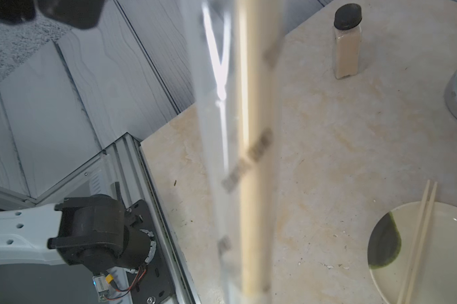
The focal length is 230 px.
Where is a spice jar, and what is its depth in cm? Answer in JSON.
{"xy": [349, 13], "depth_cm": 36.0}
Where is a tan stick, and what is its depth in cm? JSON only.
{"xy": [423, 201], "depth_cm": 30.3}
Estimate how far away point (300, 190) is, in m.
0.371
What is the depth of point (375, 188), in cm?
34.0
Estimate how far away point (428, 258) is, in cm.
28.1
